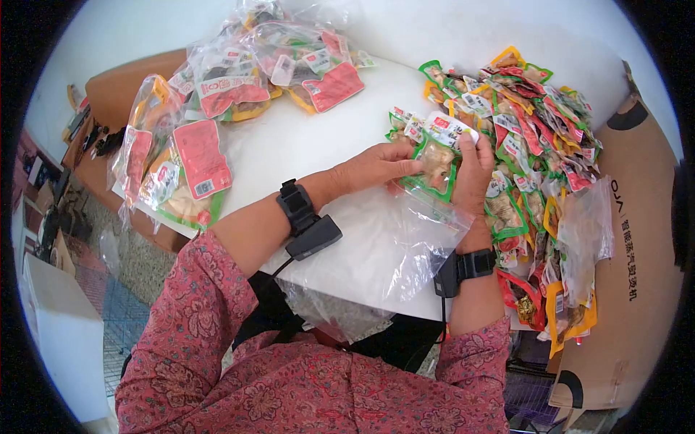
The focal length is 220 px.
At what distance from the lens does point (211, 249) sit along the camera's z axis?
217mm

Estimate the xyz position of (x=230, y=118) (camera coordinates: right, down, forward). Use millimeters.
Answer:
(-219, -179, 331)

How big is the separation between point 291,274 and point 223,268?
90 mm

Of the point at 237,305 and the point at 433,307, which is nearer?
the point at 237,305

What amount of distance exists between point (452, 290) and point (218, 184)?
37.1 centimetres

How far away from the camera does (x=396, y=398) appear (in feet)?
0.74

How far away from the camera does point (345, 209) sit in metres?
0.33

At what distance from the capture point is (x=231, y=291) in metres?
0.22

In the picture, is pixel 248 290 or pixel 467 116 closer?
pixel 248 290

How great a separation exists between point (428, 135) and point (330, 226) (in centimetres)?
18.5

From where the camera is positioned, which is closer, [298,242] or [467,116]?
[298,242]

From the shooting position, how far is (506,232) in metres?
0.30

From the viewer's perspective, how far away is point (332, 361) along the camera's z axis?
0.962 ft

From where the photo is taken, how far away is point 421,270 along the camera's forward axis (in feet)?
0.97

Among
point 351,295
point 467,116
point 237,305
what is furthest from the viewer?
point 467,116

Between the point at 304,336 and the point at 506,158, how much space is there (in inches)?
22.24

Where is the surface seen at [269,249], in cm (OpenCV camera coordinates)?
(-9.9, 4.0, 25.6)

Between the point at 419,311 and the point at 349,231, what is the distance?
154 mm

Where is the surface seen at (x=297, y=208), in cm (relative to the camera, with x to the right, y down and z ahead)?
(-6.4, -1.0, 26.3)

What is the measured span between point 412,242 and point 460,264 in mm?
76

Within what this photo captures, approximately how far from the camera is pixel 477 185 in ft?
0.86

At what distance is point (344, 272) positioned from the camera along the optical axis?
0.29m

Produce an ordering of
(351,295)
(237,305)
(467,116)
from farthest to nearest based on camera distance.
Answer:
(467,116) → (351,295) → (237,305)
